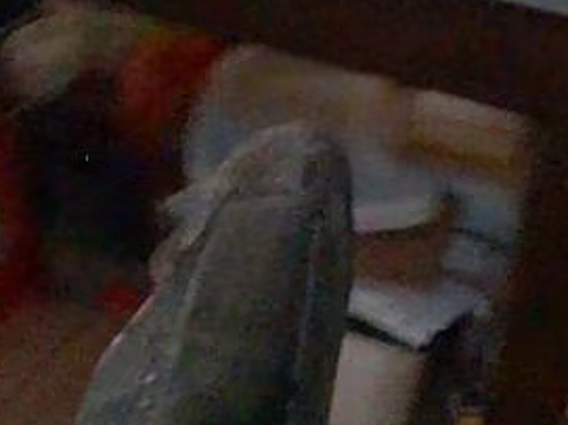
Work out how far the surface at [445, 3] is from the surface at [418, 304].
about 48 cm
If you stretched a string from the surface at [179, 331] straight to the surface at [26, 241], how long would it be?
about 108 cm
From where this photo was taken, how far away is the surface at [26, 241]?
about 110 cm
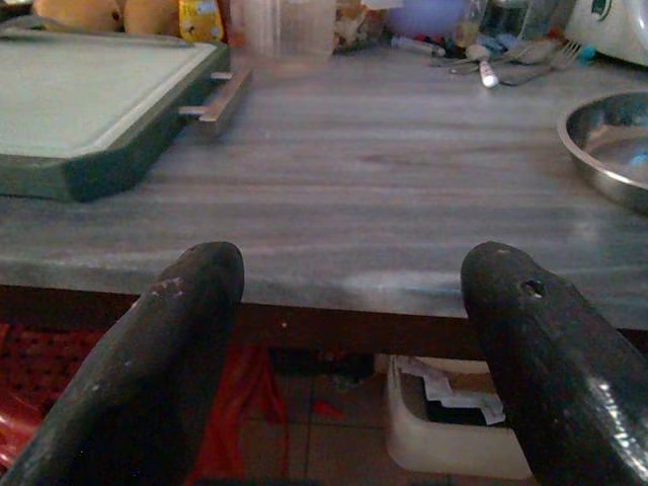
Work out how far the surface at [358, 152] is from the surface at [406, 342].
about 13 cm
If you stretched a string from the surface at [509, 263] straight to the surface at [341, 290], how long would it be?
about 8 cm
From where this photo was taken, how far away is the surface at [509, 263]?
about 9 cm
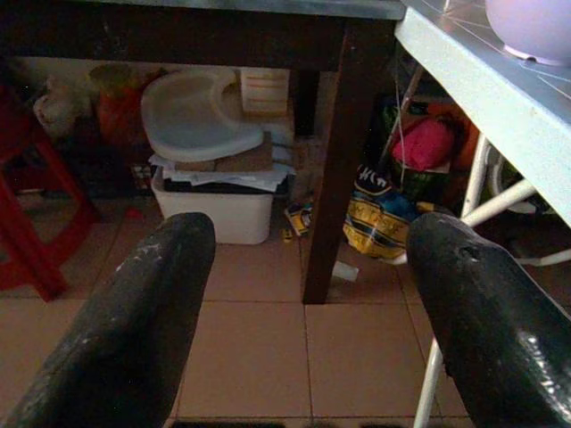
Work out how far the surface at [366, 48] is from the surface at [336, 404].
about 70 cm
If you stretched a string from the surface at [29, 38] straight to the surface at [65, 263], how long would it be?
about 68 cm
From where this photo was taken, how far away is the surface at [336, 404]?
about 77 cm
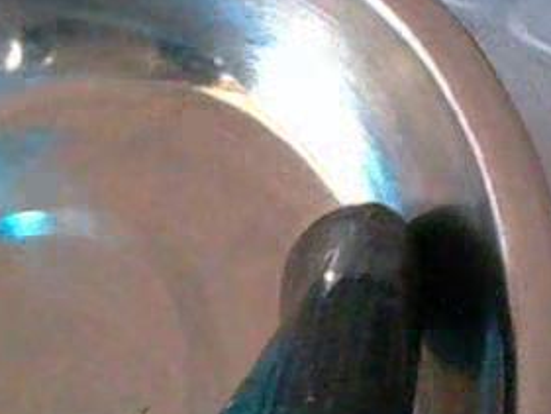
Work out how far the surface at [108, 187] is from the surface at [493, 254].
about 8 cm
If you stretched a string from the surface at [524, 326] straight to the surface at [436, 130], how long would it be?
about 3 cm
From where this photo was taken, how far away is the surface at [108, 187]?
about 14 cm
